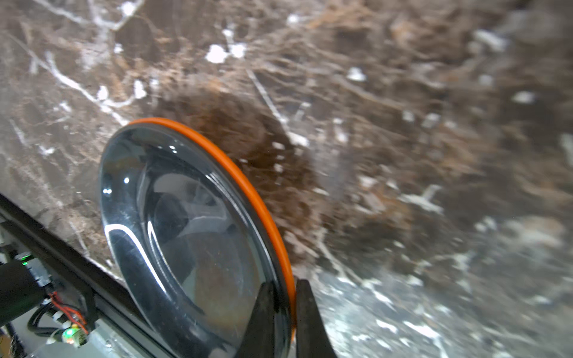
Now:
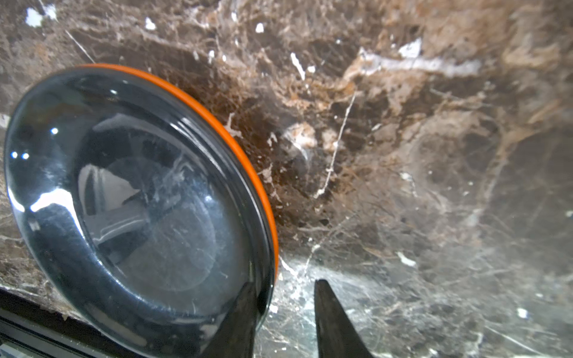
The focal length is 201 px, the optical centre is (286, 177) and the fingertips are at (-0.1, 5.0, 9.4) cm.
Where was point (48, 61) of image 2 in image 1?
[219, 96]
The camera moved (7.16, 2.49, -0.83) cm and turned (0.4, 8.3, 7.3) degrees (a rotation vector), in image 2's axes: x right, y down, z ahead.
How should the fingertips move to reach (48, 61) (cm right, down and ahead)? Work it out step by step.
Match in image 1: (219, 96)
Lens distortion: small
With the camera's turn undone = (219, 96) rotated by (-0.4, -8.3, -7.3) degrees = (174, 104)
Disparity in x = 174 - 48 = 126 px
Pixels from centre = 174 - 286 = -112 px
Depth = (focal length * move right - pixels from centre * move ahead) / disparity = (201 * 7.16 - (-112) * (-0.83)) / 126 = (1439.16 - 92.96) / 126 = 1346.2 / 126 = 10.7 cm
Right of the camera: about -12.7 cm
Down from the camera: about -5.8 cm
Offset = (right, down, depth) - fingertips = (-12.7, -5.8, 10.7) - (-0.1, 5.0, 9.4) = (-12.6, -10.8, 1.3) cm
Would the fingertips close on that exact spot? no
